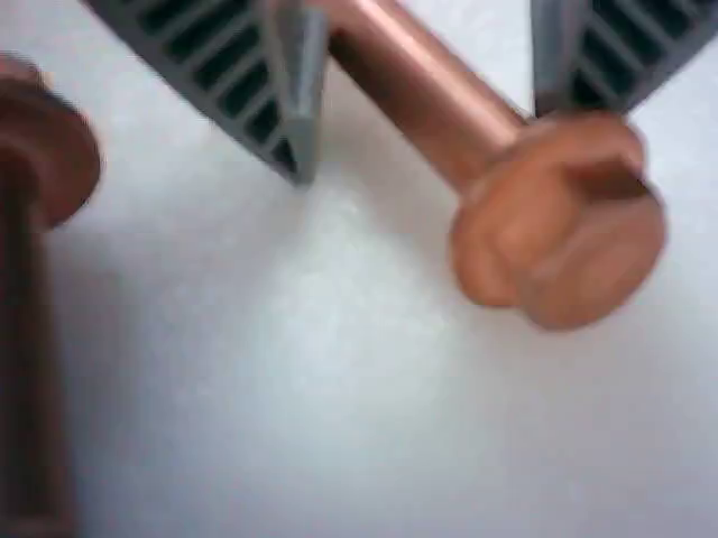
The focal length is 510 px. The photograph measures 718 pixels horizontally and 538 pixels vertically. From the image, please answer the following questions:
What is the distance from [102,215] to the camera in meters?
0.137

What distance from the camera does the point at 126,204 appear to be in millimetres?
133

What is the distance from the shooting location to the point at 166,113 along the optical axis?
115mm

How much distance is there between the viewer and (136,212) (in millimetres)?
133

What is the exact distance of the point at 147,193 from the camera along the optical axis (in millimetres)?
129

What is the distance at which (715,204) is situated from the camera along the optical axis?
0.316 ft

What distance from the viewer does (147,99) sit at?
0.376ft

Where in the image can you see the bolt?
[557, 241]

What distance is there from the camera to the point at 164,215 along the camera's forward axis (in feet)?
0.432
